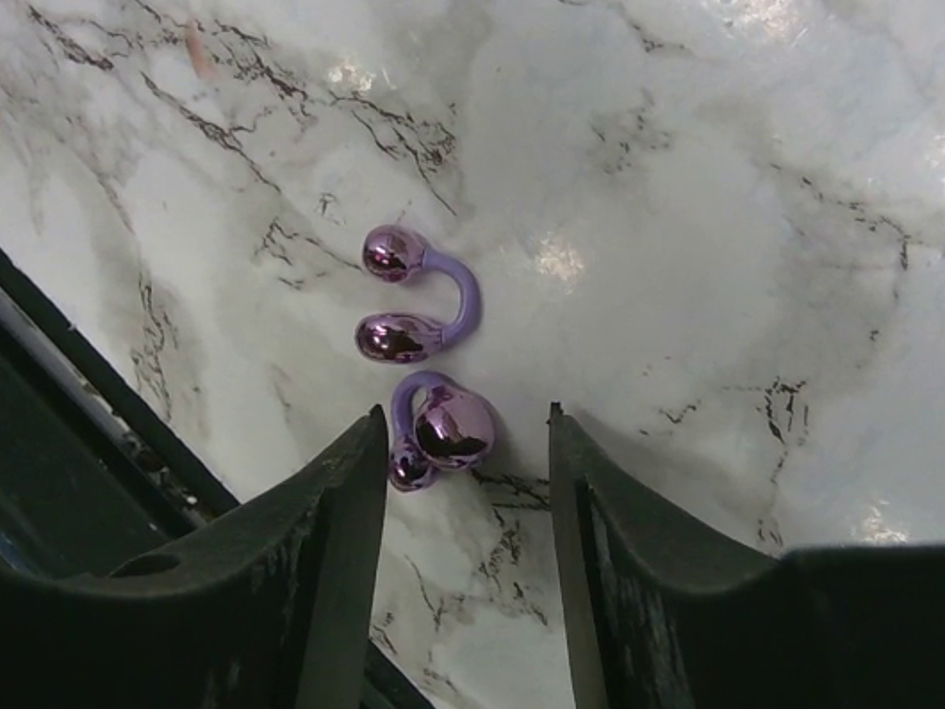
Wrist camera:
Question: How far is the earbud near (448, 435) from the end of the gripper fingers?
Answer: Approx. 0.4 centimeters.

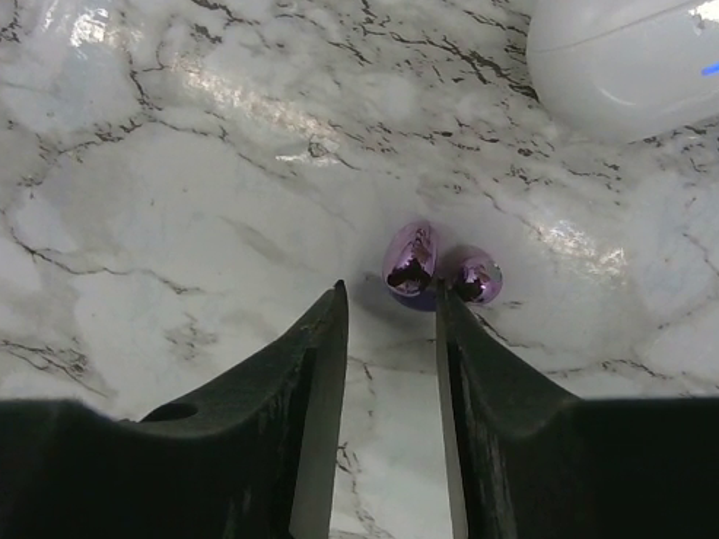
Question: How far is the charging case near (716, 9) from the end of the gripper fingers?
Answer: Approx. 9.7 centimeters.

